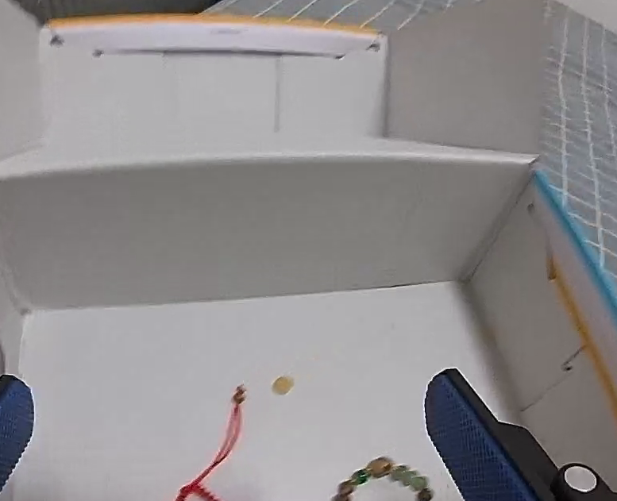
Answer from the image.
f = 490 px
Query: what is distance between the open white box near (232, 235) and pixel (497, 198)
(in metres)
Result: 0.172 m.
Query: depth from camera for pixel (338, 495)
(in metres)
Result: 0.248 m.
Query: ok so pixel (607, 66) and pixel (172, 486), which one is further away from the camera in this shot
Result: Pixel (607, 66).
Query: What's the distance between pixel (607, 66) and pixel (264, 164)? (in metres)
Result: 0.945 m.
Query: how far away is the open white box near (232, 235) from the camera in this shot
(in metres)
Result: 0.271 m.
